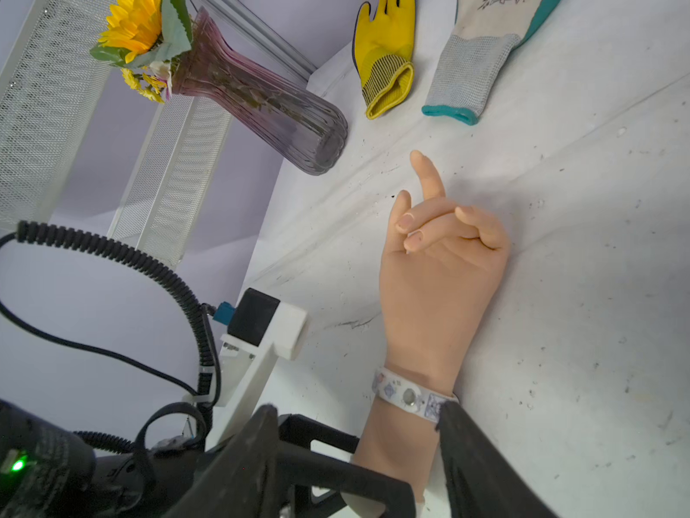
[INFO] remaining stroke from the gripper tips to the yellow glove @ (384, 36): 0.40 m.
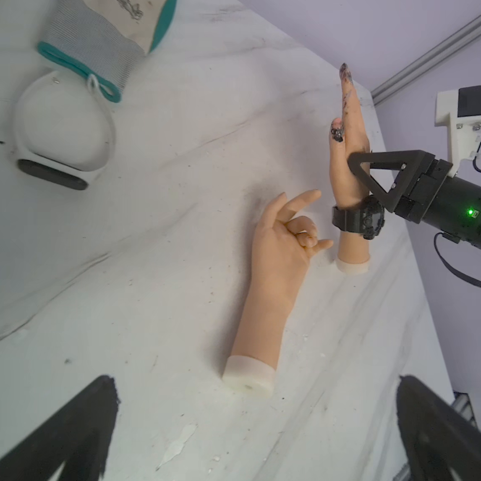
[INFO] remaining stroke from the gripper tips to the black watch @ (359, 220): 0.28 m.
